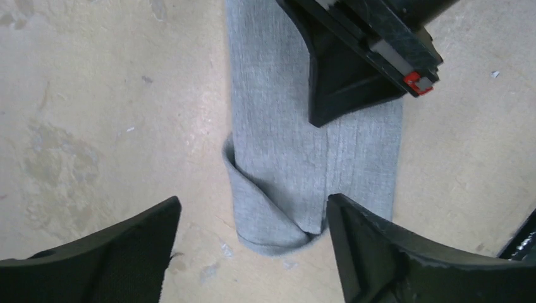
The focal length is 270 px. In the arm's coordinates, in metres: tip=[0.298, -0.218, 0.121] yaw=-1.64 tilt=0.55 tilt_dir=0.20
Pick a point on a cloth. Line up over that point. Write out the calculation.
Cloth: pixel (294, 162)
Going straight down, the gripper lands at: (280, 150)
Offset right in the picture ≈ 0.014 m
Offset up in the picture ≈ -0.011 m
Picture right, in the arm's axes = (cos(yaw), sin(yaw)) = (cos(-1.64), sin(-1.64)) = (-0.069, -0.998)
Picture up, in the arm's axes = (-sin(yaw), cos(yaw)) = (0.998, -0.069)
Move = offset right × picture right + offset up × picture up = 0.014 × (-0.069, -0.998) + (-0.011) × (0.998, -0.069) = (-0.012, -0.013) m
Target = tip + move = (0.298, -0.218) + (-0.012, -0.013) = (0.286, -0.231) m
Length of the move = √((-0.012)² + (-0.013)²) = 0.018 m
Lined up to begin with (within 0.02 m)? 0.018 < 0.02, so yes
